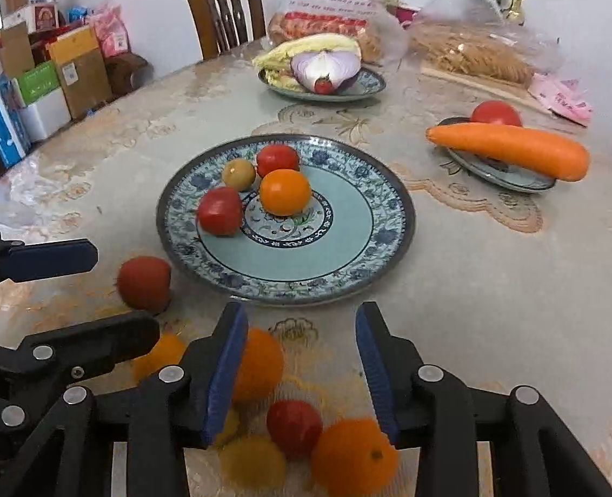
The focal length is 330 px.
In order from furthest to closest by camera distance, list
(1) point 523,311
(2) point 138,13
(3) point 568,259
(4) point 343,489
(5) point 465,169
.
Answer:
(2) point 138,13 > (5) point 465,169 > (3) point 568,259 > (1) point 523,311 > (4) point 343,489

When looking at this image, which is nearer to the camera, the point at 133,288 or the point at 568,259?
the point at 133,288

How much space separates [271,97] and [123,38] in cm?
157.9

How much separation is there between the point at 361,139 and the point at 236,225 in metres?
0.18

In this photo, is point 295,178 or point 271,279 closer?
point 271,279

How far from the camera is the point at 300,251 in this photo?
207mm

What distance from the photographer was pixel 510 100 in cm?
48.5

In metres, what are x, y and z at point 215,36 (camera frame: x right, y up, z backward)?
(-0.230, 0.532, -0.694)

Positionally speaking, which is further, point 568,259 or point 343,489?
point 568,259

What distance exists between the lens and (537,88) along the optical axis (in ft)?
1.63

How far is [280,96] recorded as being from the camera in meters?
0.40

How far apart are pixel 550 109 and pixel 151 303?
704 millimetres

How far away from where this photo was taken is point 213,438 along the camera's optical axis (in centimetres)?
6.8

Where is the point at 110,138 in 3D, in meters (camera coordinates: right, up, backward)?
(-0.223, 0.121, -0.315)

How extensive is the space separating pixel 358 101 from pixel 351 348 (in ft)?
1.10

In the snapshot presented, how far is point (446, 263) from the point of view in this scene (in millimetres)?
213

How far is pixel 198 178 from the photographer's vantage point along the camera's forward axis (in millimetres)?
244

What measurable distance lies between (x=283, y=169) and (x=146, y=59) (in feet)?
5.59

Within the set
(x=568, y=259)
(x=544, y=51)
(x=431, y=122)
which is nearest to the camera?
(x=568, y=259)

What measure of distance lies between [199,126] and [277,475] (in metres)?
0.33

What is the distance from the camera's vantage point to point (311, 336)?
173mm

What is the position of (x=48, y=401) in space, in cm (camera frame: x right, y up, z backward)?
(-7.0, -4.4, -6.4)

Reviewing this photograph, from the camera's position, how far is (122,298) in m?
0.16
